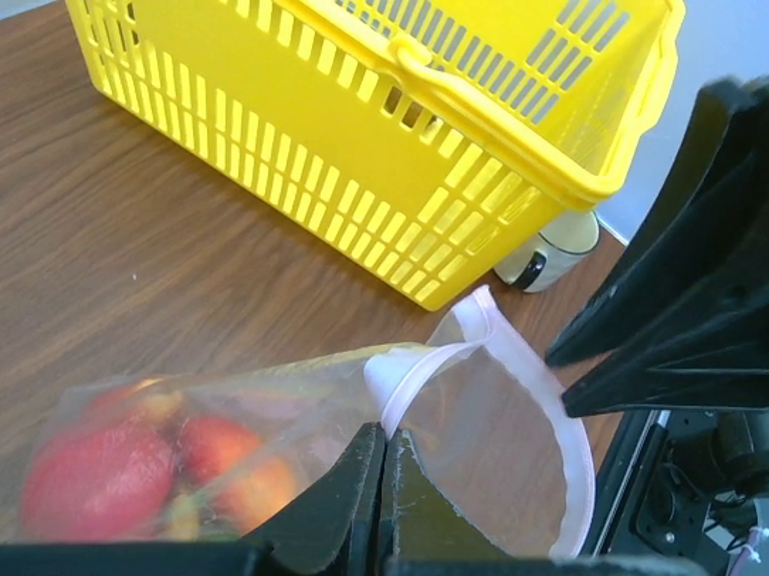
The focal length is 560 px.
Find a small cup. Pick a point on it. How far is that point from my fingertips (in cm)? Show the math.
Where the fingertips would meet: pixel (387, 436), depth ≈ 14.8 cm
Small cup: pixel (571, 234), depth ≈ 53.8 cm
Forward = object depth - fingertip depth = 53.8 - 14.8 = 39.0 cm
Right of the fingertips ≈ 15.8 cm
Down from the fingertips ≈ -13.2 cm
Straight-line distance = √(forward² + right² + down²) = √(39.0² + 15.8² + (-13.2)²) = 44.1 cm
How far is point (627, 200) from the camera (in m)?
0.721
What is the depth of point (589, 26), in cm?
52.9
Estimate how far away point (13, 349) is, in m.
0.390
